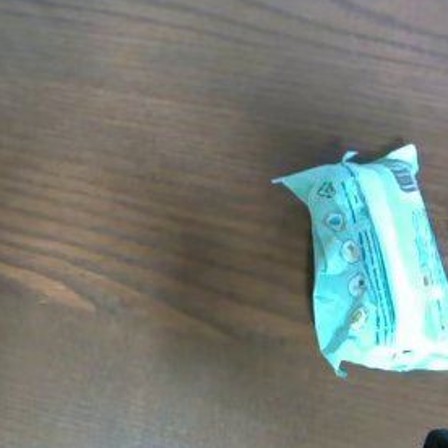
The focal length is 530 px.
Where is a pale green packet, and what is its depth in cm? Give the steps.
Location: (388, 325)
Edges: (343, 157), (399, 371)
Size in the image = √((399 - 343)² + (371 - 157)²) = 221 px
Physical size ≈ 11.1 cm
Depth = focal length · physical size / size in the image = 530 · 11.1 / 221 = 26.6 cm
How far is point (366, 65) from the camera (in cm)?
32.9
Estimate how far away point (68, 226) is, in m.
0.316
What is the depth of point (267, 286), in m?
0.295
